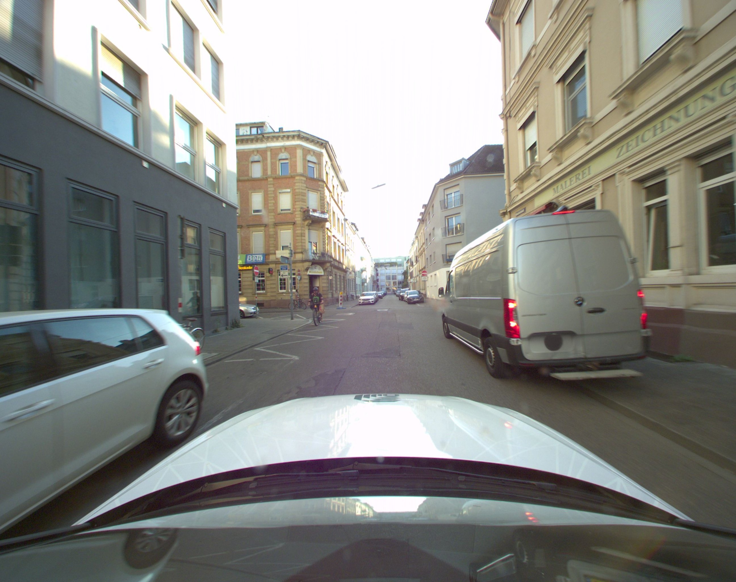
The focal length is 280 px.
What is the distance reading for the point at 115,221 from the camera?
6.72 meters

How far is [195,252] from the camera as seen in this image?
974cm

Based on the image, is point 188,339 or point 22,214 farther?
point 22,214

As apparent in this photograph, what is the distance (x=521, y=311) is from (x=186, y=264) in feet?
33.8

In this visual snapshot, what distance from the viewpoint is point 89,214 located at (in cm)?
673

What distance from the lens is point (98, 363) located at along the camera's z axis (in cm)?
223

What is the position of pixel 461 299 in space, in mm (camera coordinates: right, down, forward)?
(2026, 232, 6309)

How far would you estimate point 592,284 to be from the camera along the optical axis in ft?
12.9

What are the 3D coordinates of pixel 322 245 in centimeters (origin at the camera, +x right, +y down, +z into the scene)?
(-515, -442, 2780)

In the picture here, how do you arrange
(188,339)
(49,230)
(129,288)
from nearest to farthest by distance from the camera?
(188,339)
(49,230)
(129,288)

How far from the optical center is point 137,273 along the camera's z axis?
725 centimetres

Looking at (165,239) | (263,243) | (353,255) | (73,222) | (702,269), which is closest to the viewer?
(702,269)

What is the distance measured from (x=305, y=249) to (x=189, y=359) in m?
24.5

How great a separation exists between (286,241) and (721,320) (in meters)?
26.8

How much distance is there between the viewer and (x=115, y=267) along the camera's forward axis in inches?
264

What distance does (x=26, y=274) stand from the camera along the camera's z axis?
5.39 m

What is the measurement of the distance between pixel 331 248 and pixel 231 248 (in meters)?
19.6

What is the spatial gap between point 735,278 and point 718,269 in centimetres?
52

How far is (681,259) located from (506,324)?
3.94m

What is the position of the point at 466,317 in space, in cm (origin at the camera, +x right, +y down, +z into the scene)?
(216, 65, 636)

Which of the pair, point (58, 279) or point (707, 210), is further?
point (58, 279)

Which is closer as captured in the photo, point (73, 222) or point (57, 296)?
point (57, 296)

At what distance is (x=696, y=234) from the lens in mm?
5056
